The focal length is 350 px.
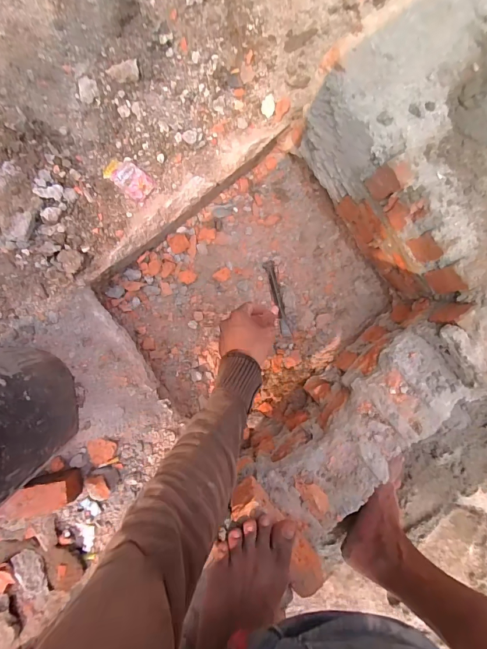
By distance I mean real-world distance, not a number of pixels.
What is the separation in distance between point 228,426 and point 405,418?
0.314 metres

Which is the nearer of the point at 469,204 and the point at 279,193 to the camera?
the point at 469,204

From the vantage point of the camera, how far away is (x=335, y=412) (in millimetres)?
598

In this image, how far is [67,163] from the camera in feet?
1.950

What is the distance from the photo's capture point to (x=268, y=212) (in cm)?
75.2

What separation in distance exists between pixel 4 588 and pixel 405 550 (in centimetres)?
68.0

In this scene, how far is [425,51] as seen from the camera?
18.68 inches

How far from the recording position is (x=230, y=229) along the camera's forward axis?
0.745 metres

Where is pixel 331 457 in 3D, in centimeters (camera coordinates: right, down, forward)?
(14.0, 21.1, 56.0)

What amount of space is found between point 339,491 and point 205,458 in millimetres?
281

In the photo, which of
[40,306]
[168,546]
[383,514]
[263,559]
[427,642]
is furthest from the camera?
[383,514]

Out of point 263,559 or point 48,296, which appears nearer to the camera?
point 263,559

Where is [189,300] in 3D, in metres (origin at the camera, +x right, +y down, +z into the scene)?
(-0.116, -0.052, 0.754)

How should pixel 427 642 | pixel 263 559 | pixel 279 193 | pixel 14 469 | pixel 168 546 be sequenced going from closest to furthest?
pixel 427 642, pixel 168 546, pixel 14 469, pixel 263 559, pixel 279 193

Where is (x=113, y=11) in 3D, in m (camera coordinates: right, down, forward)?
(-0.218, -0.524, 0.589)

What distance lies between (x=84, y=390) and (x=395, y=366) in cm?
51.1

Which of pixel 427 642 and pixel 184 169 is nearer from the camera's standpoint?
pixel 427 642

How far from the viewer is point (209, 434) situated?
40.6 centimetres

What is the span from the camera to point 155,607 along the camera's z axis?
0.860 feet

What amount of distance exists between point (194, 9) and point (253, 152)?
0.246 m

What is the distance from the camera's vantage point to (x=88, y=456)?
610mm

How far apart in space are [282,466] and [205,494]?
0.223m

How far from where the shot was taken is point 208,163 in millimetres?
643
